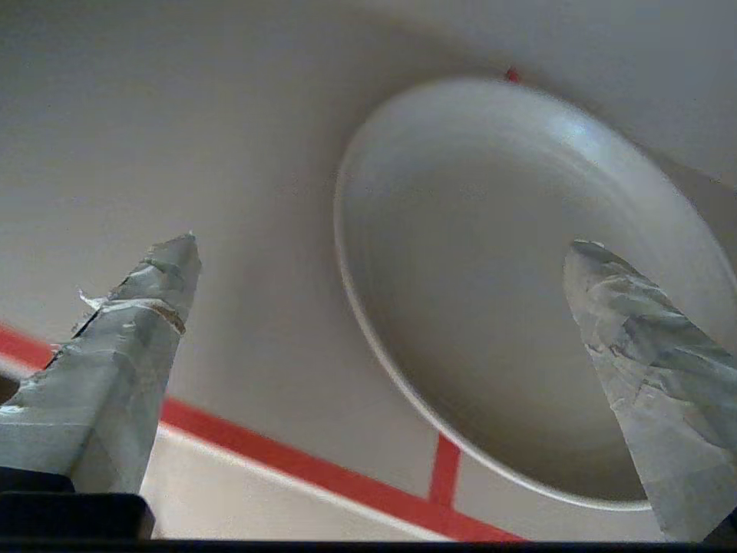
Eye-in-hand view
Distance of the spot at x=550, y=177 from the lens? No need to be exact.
275 millimeters.
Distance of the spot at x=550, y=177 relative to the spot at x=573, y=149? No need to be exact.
22 millimeters.
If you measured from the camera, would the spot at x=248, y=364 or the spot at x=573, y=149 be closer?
The spot at x=248, y=364.
